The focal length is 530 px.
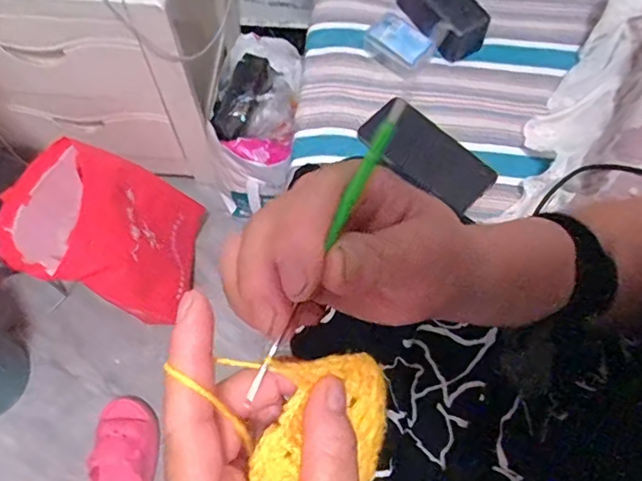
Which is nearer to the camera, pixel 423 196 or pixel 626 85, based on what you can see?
pixel 423 196

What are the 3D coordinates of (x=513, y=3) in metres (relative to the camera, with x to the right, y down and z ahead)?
(0.265, -0.321, 0.775)

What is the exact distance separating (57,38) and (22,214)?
0.308m

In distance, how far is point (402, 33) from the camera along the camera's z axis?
0.712m

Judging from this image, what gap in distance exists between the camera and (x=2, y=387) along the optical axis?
1045mm

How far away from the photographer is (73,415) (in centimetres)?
102.5

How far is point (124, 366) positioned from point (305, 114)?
2.214 ft

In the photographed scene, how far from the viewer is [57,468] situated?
98.2 centimetres

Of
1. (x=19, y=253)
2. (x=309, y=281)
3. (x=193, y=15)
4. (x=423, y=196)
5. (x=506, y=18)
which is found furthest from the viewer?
(x=193, y=15)

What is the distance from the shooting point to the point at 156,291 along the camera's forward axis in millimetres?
963

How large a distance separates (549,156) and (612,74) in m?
0.134

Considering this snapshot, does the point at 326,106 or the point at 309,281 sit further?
the point at 326,106

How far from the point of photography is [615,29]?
702 millimetres

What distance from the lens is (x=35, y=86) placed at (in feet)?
3.400

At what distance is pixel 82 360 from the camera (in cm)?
106.5

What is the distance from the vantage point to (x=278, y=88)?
112.3 centimetres

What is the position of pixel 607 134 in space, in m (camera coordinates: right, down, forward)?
(0.312, -0.112, 0.598)

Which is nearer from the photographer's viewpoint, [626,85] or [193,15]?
[626,85]

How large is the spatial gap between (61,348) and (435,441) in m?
0.888

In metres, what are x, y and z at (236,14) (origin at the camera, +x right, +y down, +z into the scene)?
(-0.207, -0.542, 1.364)

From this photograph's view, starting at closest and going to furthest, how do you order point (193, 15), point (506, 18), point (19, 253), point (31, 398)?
point (506, 18) < point (19, 253) < point (31, 398) < point (193, 15)

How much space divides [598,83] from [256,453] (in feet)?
2.211

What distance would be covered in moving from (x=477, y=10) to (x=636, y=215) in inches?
17.74
